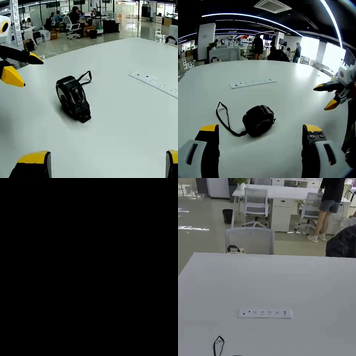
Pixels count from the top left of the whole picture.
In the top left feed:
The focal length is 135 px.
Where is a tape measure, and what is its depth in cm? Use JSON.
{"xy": [73, 99], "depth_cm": 27.9}
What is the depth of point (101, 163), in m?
0.212
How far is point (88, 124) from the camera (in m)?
0.291
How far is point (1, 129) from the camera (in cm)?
25.7
